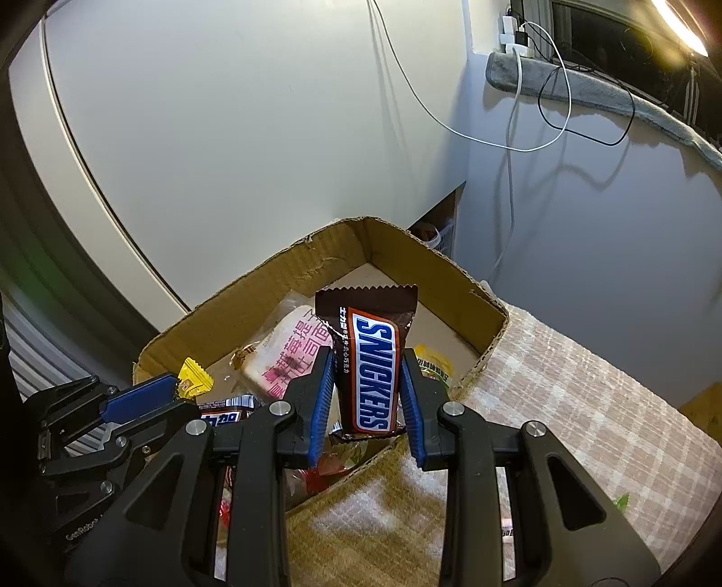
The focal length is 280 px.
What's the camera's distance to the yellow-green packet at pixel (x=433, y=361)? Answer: 0.192m
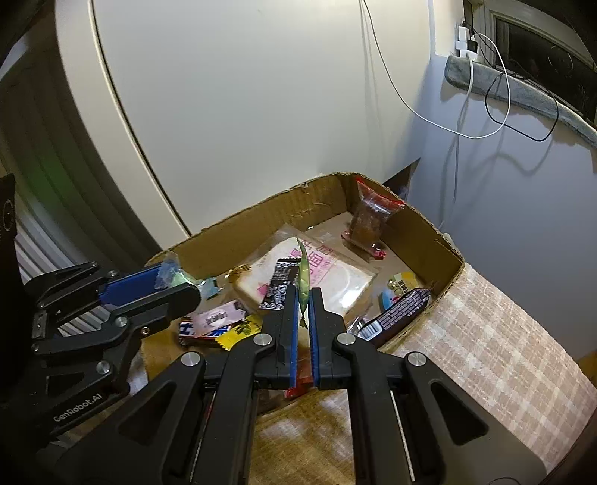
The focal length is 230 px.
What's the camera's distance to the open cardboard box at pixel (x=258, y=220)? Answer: 0.238m
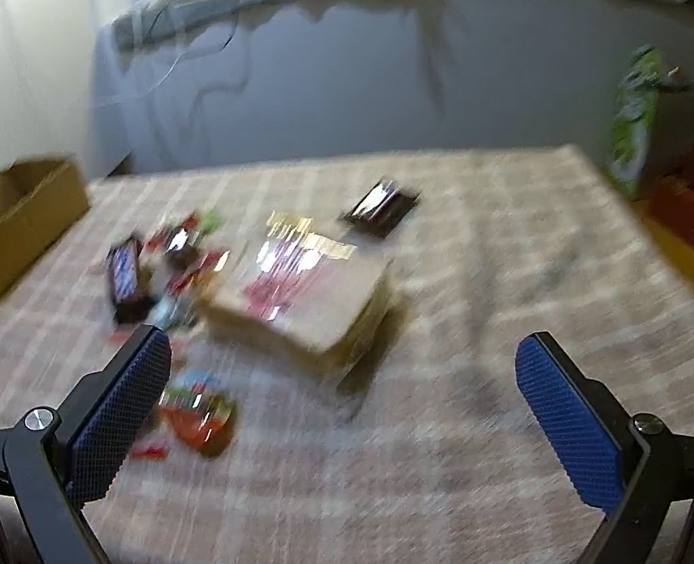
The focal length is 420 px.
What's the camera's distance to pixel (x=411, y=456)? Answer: 0.200m
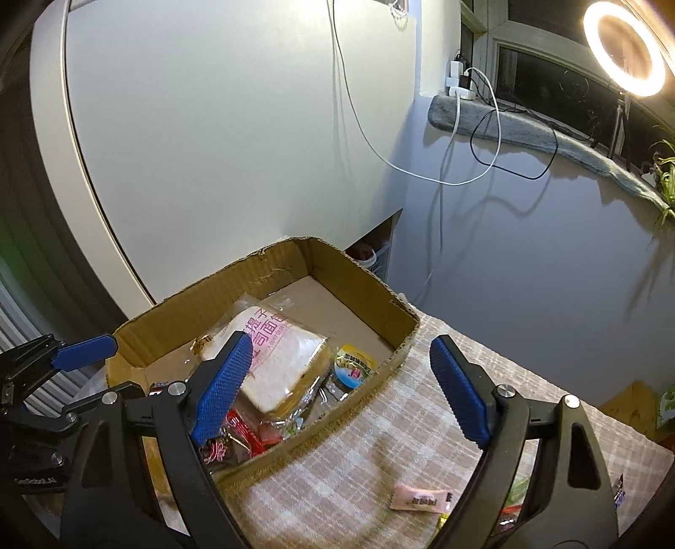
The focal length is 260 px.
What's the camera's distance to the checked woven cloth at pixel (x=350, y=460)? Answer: 0.169m
